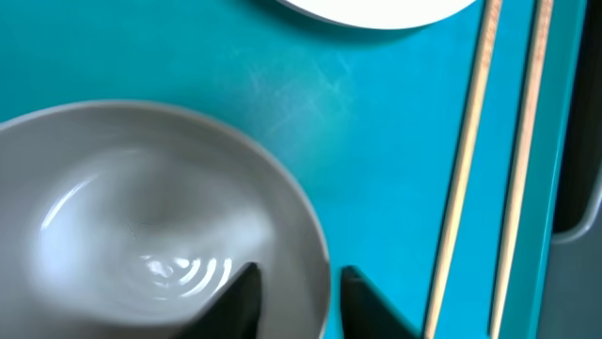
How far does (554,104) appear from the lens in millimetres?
181

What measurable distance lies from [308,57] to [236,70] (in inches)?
1.39

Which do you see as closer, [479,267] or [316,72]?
[316,72]

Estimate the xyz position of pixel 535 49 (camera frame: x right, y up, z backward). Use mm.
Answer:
(140, 73, -182)

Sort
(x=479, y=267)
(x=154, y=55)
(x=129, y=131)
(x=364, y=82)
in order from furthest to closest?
(x=479, y=267) > (x=364, y=82) > (x=154, y=55) > (x=129, y=131)

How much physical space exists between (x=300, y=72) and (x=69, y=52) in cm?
9.8

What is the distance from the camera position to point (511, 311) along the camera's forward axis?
0.18m

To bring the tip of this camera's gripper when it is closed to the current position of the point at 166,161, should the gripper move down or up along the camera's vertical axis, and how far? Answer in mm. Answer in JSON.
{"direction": "up", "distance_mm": 37}

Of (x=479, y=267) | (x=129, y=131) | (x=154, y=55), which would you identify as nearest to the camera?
(x=129, y=131)

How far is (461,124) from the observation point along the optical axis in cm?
17.4

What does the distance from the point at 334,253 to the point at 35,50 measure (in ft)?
0.52

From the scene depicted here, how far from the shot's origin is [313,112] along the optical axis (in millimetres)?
152

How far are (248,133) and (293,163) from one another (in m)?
0.03

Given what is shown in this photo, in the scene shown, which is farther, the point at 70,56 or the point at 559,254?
the point at 559,254

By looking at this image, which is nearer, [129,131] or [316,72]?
[129,131]

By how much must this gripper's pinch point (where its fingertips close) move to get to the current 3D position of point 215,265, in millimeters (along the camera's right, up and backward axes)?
(-36, -7, -36)

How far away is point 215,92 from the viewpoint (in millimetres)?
139

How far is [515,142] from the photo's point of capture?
0.602 ft

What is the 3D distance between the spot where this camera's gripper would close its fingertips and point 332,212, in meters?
0.07

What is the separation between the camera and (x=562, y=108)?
0.18 metres

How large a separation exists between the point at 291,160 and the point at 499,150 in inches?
5.00

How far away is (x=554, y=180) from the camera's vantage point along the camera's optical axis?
0.585 ft

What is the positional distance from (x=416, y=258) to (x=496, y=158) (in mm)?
77

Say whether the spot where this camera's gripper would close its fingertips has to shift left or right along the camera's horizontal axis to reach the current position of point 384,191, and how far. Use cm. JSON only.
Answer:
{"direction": "right", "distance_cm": 4.5}

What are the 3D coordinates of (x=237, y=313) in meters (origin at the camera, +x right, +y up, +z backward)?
(-0.016, -0.035, -0.074)

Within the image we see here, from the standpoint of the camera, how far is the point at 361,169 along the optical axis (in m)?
0.16

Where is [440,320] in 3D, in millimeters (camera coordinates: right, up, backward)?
(80, -87, -176)
